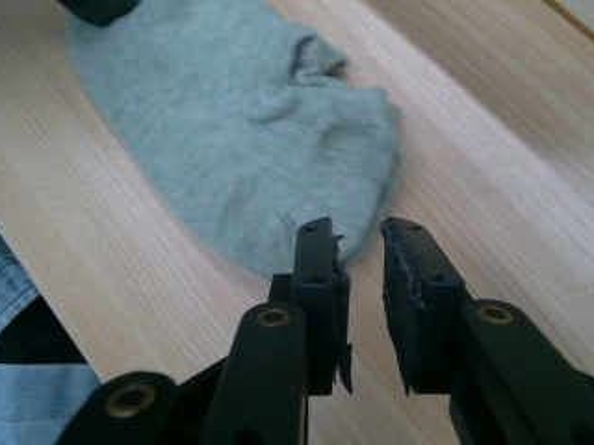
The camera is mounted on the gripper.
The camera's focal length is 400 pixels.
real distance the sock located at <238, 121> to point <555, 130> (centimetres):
11.7
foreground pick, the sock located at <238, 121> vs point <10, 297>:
sock located at <238, 121>
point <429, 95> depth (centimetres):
14.6
